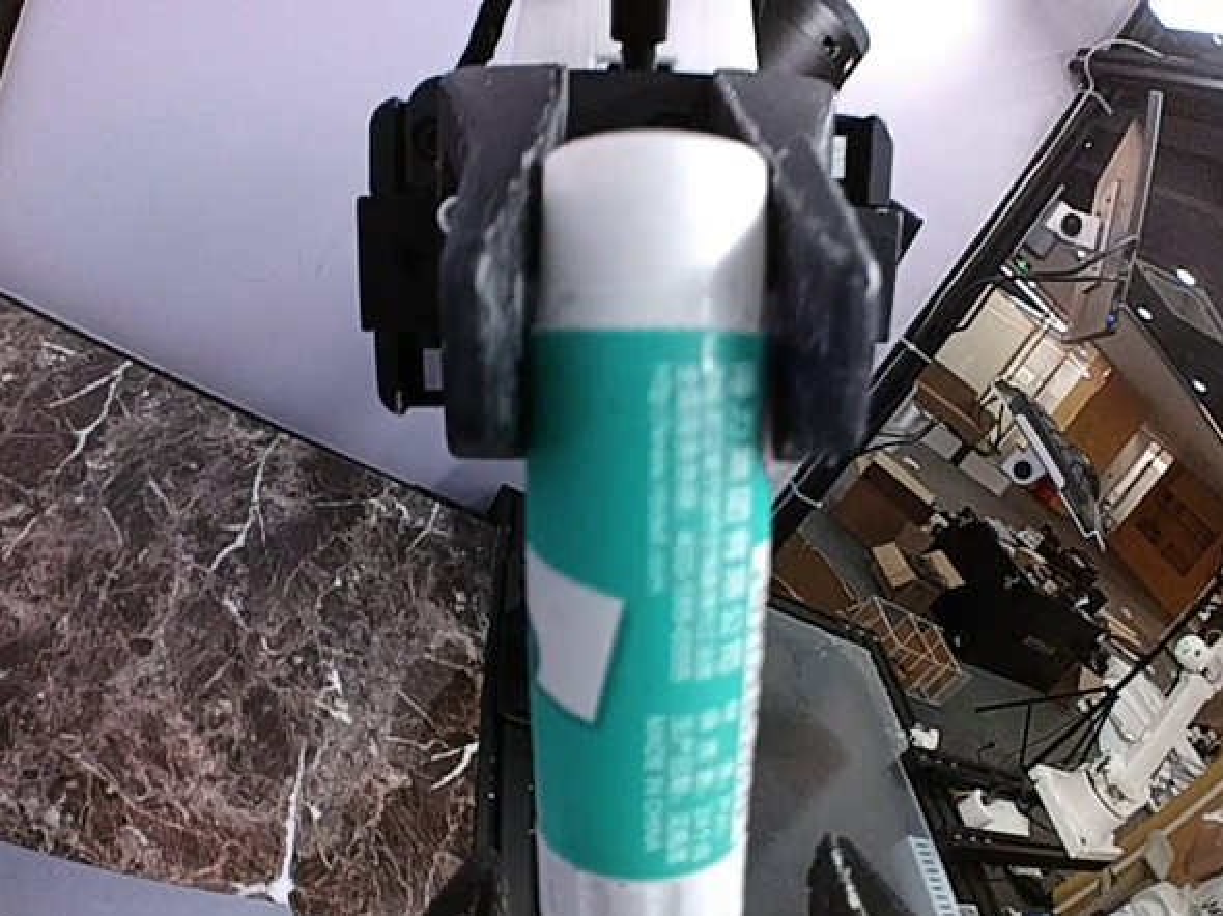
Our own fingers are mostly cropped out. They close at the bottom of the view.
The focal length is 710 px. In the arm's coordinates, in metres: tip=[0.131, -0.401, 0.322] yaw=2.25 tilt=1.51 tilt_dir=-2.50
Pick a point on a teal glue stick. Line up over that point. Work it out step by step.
Teal glue stick: at (645, 602)
Going straight down, the gripper lands: below the image
Offset right in the image ≈ -0.030 m
Offset up in the image ≈ -0.008 m (measured parallel to the ground, though from here the point appears above the landing spot)
Image right, in the arm's axes = (cos(yaw), sin(yaw)) = (cos(2.25), sin(2.25)) = (-0.628, 0.778)
Image up, in the arm's axes = (-sin(yaw), cos(yaw)) = (-0.778, -0.628)
Move = offset right · image right + offset up · image up = -0.030 · (-0.628, 0.778) + (-0.008) · (-0.778, -0.628) = (0.025, -0.018) m
Goal = tip + move = (0.131, -0.401) + (0.025, -0.018) = (0.156, -0.419) m
Distance to move = √(0.025² + (-0.018)²) = 0.031 m
Already lined up (within 0.02 m)? 0.031 ≥ 0.02, so no
